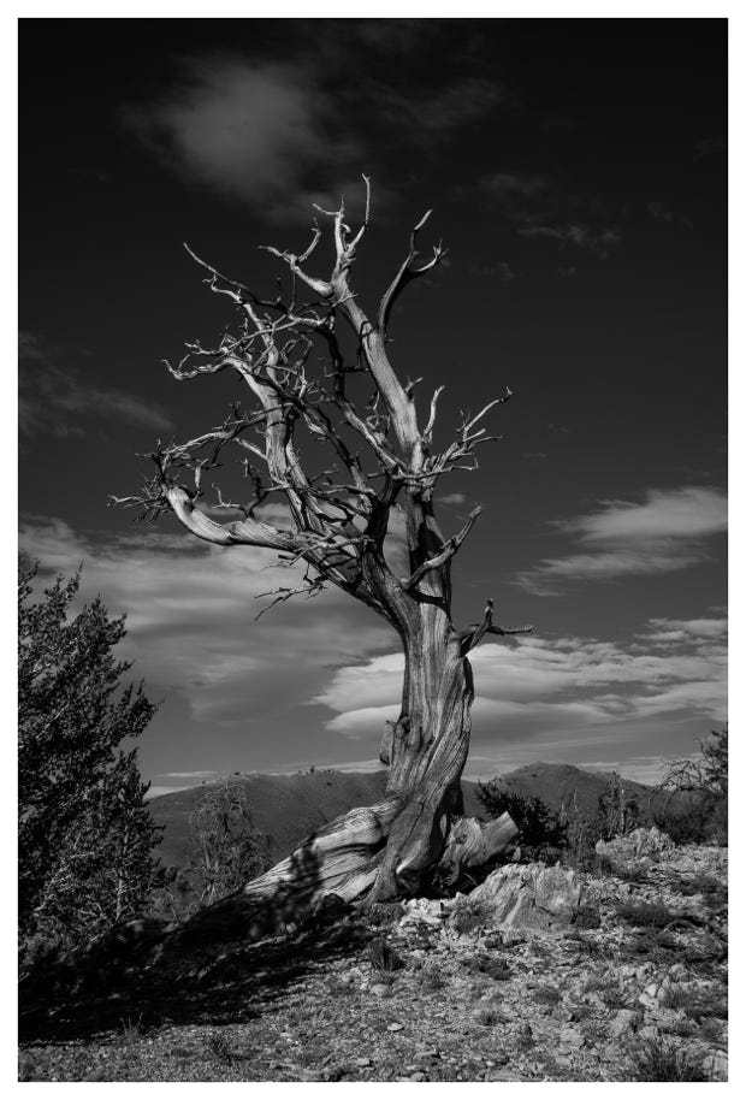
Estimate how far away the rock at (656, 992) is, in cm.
778.9
